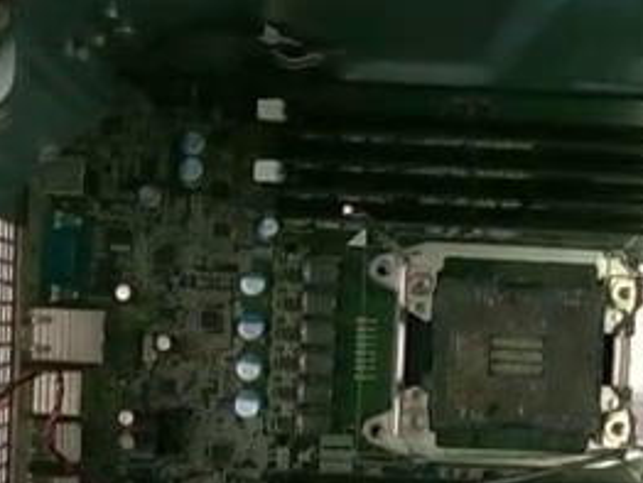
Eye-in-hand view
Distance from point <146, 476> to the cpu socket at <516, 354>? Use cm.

Approx. 13.4 centimetres.

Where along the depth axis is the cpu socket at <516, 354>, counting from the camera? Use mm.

Approx. 335 millimetres.

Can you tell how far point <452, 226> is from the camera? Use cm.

Approx. 33.9 centimetres.

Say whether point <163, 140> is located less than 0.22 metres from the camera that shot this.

No.

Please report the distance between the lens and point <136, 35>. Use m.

Approx. 0.294 metres.

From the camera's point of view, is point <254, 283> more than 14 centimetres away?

Yes.

